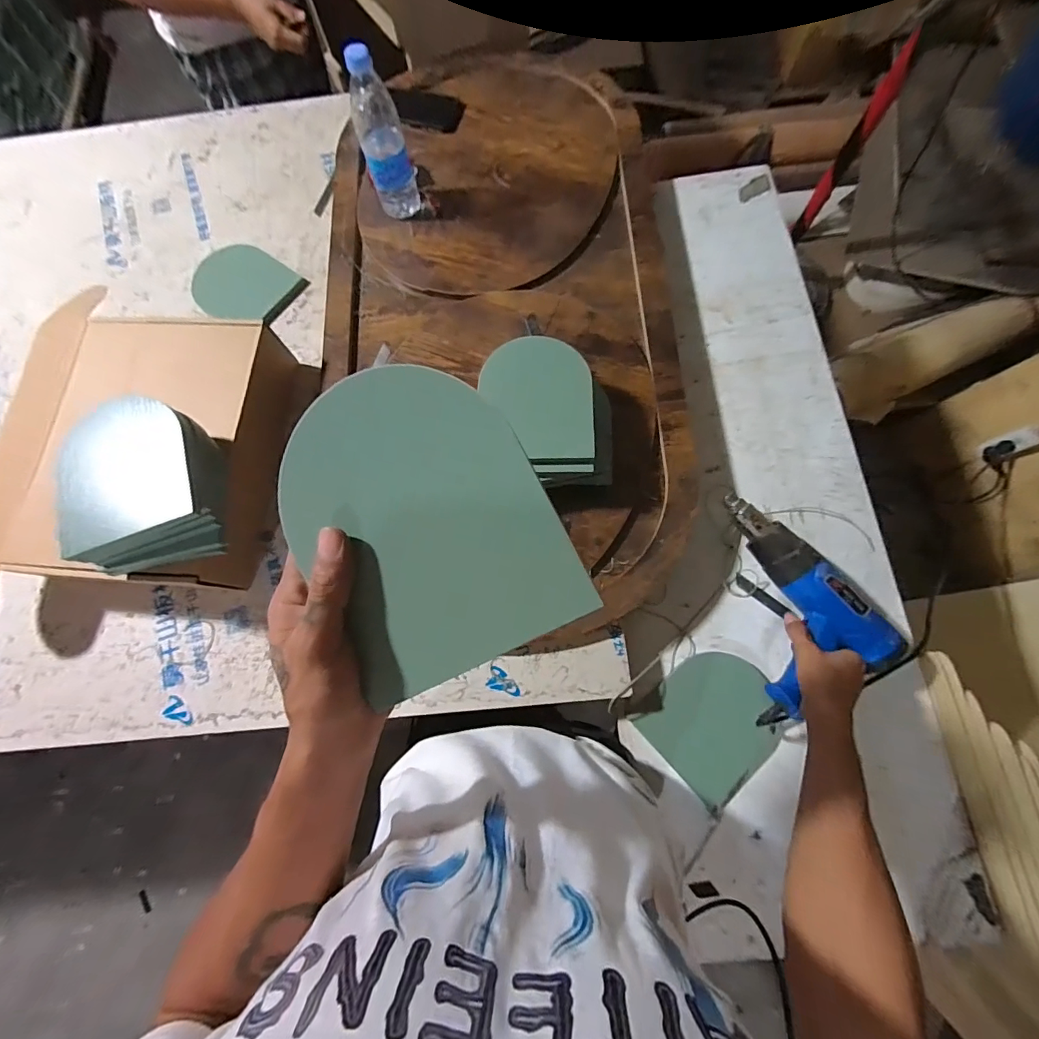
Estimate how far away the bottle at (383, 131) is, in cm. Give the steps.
Edge pixels: (350, 43), (407, 219)
True size ≈ 28.1 cm
Size in pixels = √((407 - 350)² + (219 - 43)²) = 185 px
Focal length ≈ 460 px
Depth = focal length · true size / size in pixels = 460 · 28.1 / 185 = 69.9 cm
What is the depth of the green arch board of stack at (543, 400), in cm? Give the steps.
Edge pixels: (536, 335), (536, 464)
True size ≈ 16.0 cm
Size in pixels = 464 - 335 = 129 px
Depth = focal length · true size / size in pixels = 460 · 16.0 / 129 = 57.1 cm
